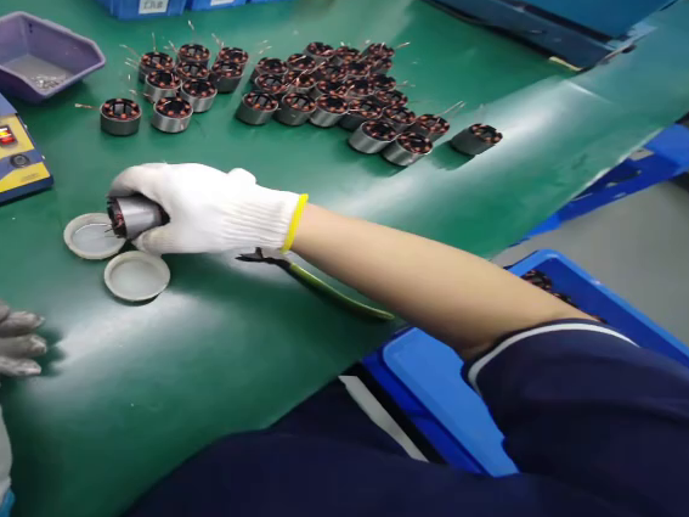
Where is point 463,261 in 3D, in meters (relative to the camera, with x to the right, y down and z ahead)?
(0.067, -0.001, 0.292)

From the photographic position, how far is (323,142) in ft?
1.649

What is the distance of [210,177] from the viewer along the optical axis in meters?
0.252

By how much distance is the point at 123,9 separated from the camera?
1.361 ft

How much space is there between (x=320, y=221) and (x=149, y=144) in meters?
0.282

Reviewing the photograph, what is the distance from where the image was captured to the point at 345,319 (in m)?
0.373

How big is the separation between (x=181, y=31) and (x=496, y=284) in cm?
63.5

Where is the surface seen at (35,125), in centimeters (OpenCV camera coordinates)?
(-33.2, -19.4, 31.9)

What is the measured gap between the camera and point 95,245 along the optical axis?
0.281 m

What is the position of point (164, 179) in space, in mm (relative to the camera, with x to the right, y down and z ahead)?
(-112, -67, 230)

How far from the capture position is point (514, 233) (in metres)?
0.537

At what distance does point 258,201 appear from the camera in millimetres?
248

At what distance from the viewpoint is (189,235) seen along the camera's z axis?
0.245 metres

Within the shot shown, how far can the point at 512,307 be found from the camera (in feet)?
0.992
